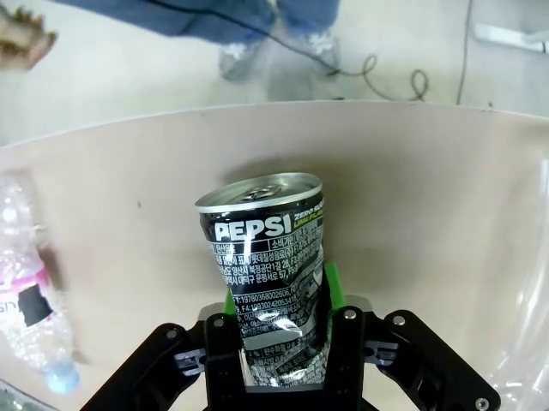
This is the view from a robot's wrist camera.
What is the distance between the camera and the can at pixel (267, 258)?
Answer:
about 10.4 cm
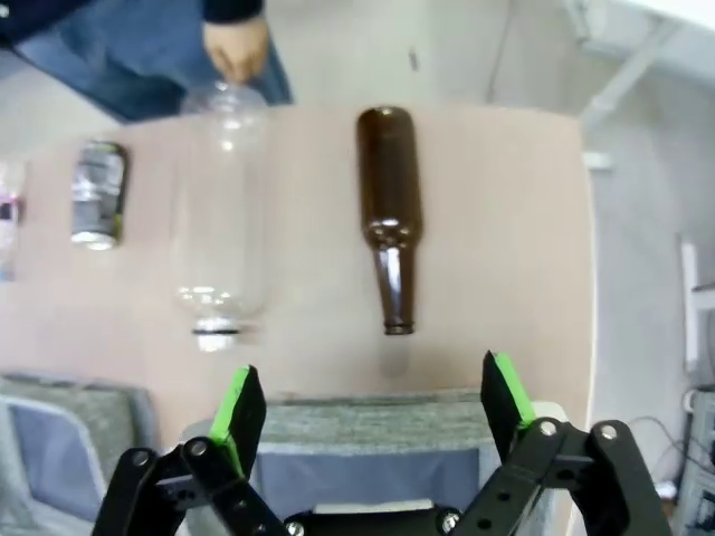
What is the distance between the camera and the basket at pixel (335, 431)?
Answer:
about 27.5 cm
